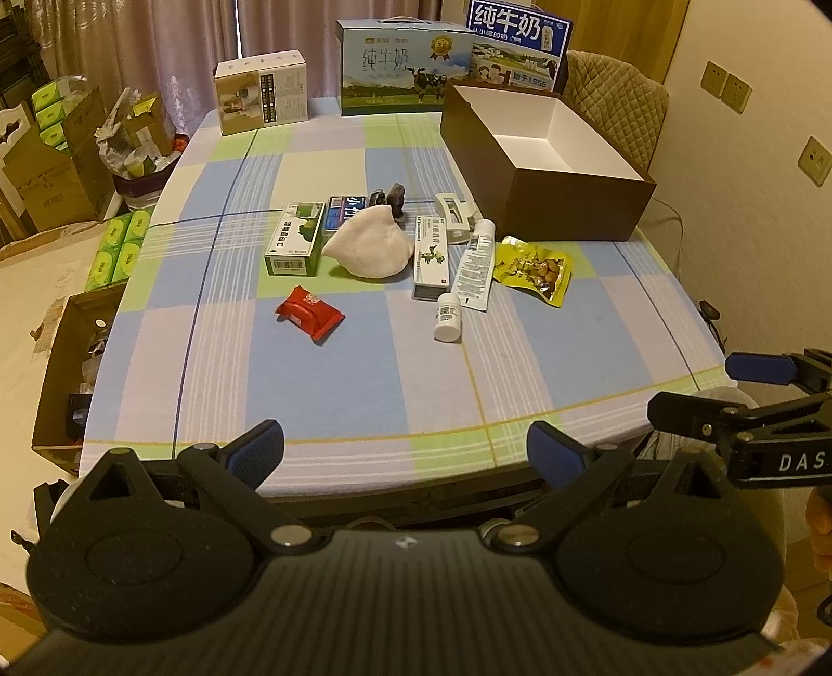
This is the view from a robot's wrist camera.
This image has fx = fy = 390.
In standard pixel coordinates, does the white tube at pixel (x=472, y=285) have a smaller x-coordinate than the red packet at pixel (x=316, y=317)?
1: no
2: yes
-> 1
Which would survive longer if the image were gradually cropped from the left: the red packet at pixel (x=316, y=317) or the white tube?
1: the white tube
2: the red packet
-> 1
